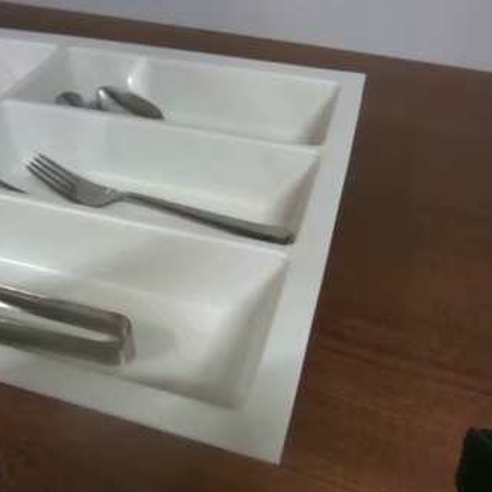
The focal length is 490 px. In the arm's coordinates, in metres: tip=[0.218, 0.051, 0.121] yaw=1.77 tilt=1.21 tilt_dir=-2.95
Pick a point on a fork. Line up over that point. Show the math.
Fork: pixel (79, 190)
Where the gripper would land: below the image
Gap right in the image ≈ -0.098 m
Gap up in the image ≈ 0.246 m
Image right, in the arm's axes = (cos(yaw), sin(yaw)) = (cos(1.77), sin(1.77)) = (-0.198, 0.980)
Image up, in the arm's axes = (-sin(yaw), cos(yaw)) = (-0.980, -0.198)
Move = gap right · image right + gap up · image up = -0.098 · (-0.198, 0.980) + 0.246 · (-0.980, -0.198) = (-0.222, -0.145) m
Target = tip + move = (0.218, 0.051) + (-0.222, -0.145) = (-0.004, -0.094) m
Length of the move = √((-0.222)² + (-0.145)²) = 0.265 m
Lined up before moving (within 0.02 m)? 0.265 ≥ 0.02, so no
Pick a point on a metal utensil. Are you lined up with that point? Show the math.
Metal utensil: pixel (120, 100)
Where the gripper would land: below the image
Gap right in the image ≈ -0.082 m
Gap up in the image ≈ 0.347 m
Image right, in the arm's axes = (cos(yaw), sin(yaw)) = (cos(1.77), sin(1.77)) = (-0.198, 0.980)
Image up, in the arm's axes = (-sin(yaw), cos(yaw)) = (-0.980, -0.198)
Move = gap right · image right + gap up · image up = -0.082 · (-0.198, 0.980) + 0.347 · (-0.980, -0.198) = (-0.324, -0.149) m
Target = tip + move = (0.218, 0.051) + (-0.324, -0.149) = (-0.106, -0.098) m
Length of the move = √((-0.324)² + (-0.149)²) = 0.357 m
Lined up (within 0.02 m)? 0.357 ≥ 0.02, so no
